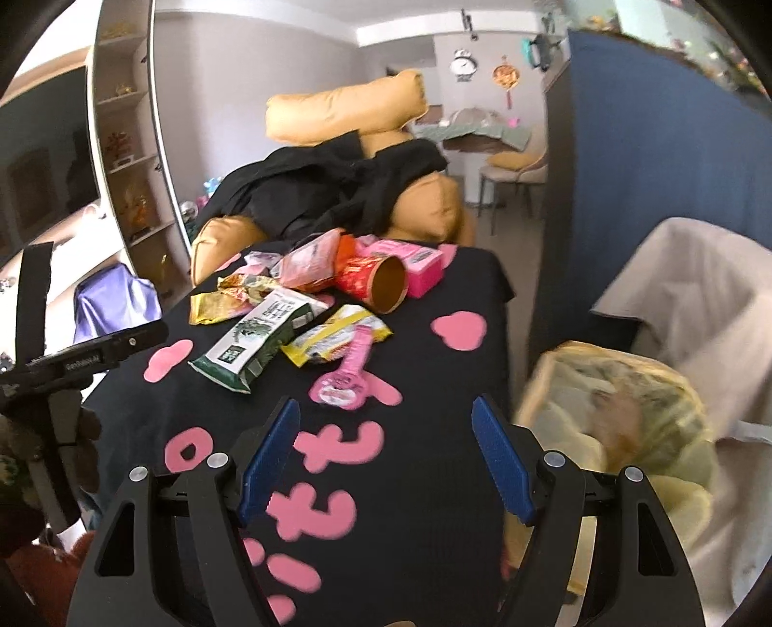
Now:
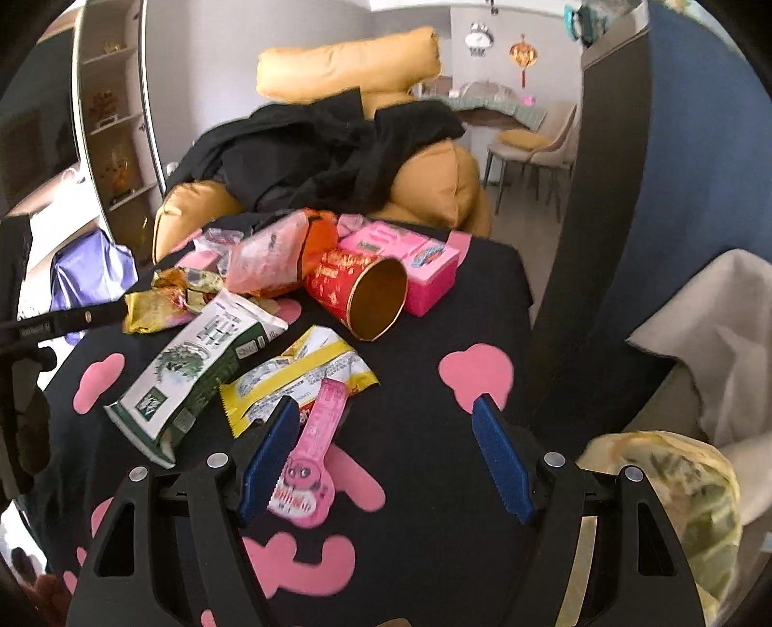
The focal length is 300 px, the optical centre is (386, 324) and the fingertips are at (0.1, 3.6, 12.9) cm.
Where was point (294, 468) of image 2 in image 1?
[339, 378]
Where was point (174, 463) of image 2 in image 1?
[249, 392]
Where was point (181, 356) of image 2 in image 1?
[252, 326]
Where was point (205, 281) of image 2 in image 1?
[261, 282]
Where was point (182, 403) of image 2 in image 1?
[255, 354]
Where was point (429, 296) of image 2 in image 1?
[424, 282]
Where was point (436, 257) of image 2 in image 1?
[427, 256]
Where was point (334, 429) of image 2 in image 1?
[365, 356]
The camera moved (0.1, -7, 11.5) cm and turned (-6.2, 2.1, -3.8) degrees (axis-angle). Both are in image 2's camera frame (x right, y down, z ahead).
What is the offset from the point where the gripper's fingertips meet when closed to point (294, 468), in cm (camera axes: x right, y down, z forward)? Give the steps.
In image 1: (339, 378)
Lens distortion: too large to triangulate
Depth by eye ≈ 16.1 cm
Right of the camera ≈ -5.6 cm
Down from the camera ≈ 8.7 cm
From the fingertips = (right, down, depth) − fingertips = (-5.6, 8.7, 16.1) − (0.1, 3.6, 12.9) = (-5.7, 5.1, 3.2) cm
If I closed now, would that point be between the fingertips? no
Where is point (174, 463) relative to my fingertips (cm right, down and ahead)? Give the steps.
In image 1: (249, 392)
Lens distortion: too large to triangulate
Depth by eye ≈ 15.6 cm
Right of the camera ≈ -15.1 cm
Down from the camera ≈ 9.9 cm
From the fingertips = (right, down, depth) − fingertips = (-15.1, 9.9, 15.6) − (0.1, 3.6, 12.9) = (-15.2, 6.3, 2.7) cm
If I closed now, would that point be between the fingertips? no
